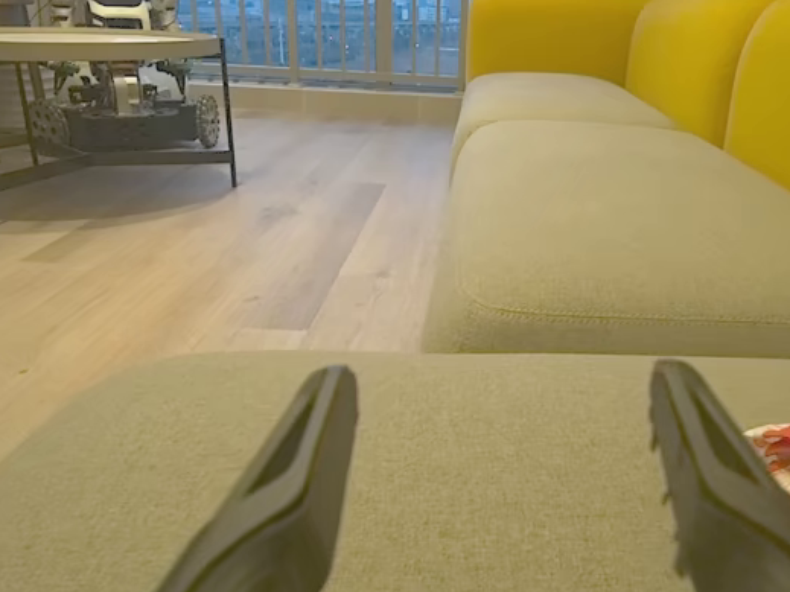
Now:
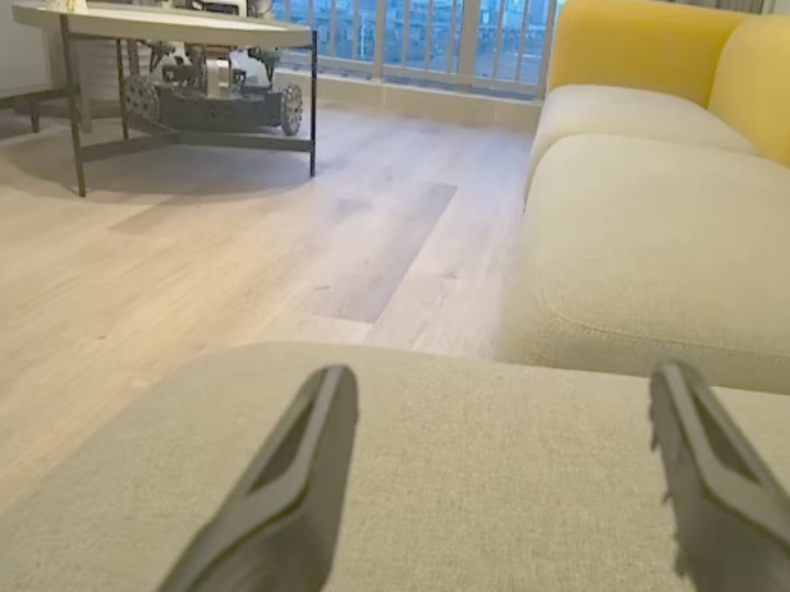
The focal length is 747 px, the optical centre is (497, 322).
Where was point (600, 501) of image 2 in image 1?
[507, 477]
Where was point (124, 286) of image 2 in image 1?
[43, 317]
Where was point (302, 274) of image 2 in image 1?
[229, 287]
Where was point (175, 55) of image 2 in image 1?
[80, 75]
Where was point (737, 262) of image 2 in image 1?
[649, 233]
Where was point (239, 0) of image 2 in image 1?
[141, 14]
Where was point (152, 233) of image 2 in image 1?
[71, 260]
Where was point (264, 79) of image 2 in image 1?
[176, 93]
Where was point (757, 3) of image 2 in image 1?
out of view
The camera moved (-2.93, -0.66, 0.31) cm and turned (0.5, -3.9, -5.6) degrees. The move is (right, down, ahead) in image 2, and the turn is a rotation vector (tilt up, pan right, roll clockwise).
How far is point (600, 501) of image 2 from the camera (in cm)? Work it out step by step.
Same point in image 1: (507, 477)
Lens distortion: small
With the camera's turn undone = (507, 477) rotated by (-0.5, 3.9, 5.6) degrees = (542, 487)
Disparity in x = 542 - 600 = -58 px
Pixels from centre = 542 - 497 = 45 px
Depth = (focal length * move right - pixels from centre * move ahead) / disparity = (747 * (-2.93) - 45 * 0.31) / (-58) = (-2188.71 - 13.95) / (-58) = -2202.66 / (-58) = 38.0 cm
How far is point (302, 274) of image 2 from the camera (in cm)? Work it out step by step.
Same point in image 1: (229, 287)
Lens distortion: small
With the camera's turn undone = (229, 287) rotated by (-0.5, 3.9, 5.6) degrees = (289, 271)
Disparity in x = 289 - 302 = -13 px
Pixels from centre = 289 - 497 = -208 px
Depth = (focal length * move right - pixels from centre * move ahead) / disparity = (747 * (-2.93) - (-208) * 0.31) / (-13) = (-2188.71 - (-64.48)) / (-13) = -2124.23 / (-13) = 163.4 cm
